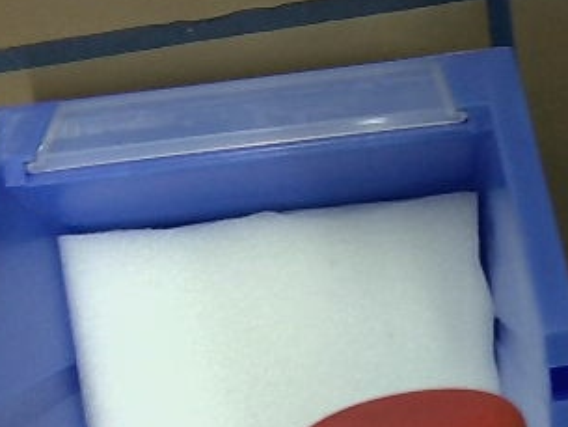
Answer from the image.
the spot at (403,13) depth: 14.8 inches
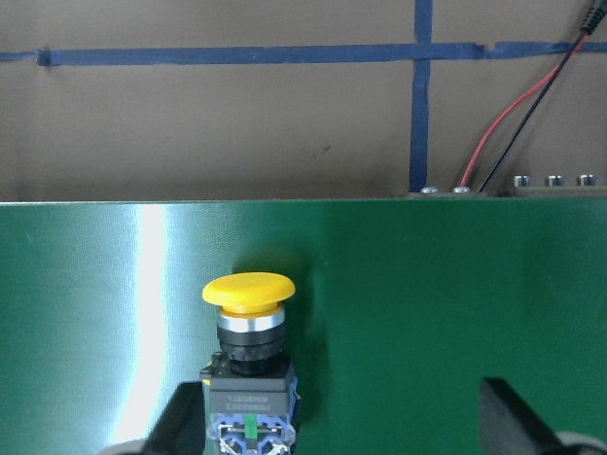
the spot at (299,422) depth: 8.4 inches
